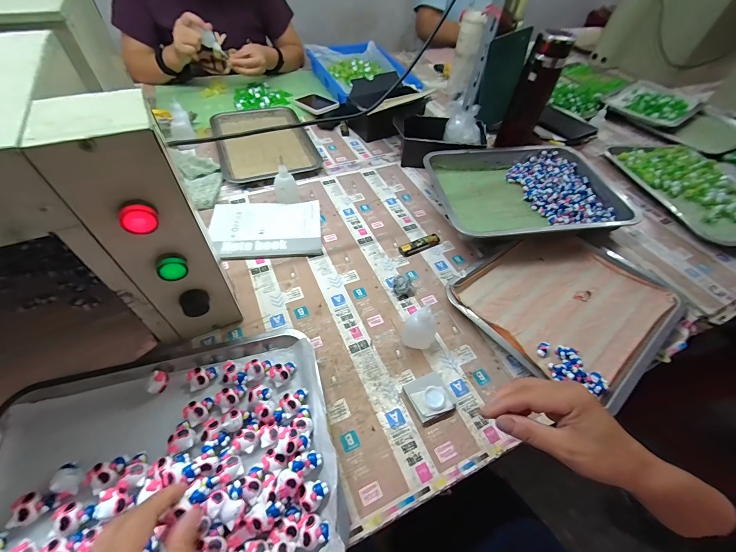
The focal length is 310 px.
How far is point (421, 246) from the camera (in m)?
0.564
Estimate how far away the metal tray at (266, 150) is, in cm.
75.9
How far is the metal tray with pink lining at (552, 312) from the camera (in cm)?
50.2
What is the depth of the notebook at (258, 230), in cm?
57.5
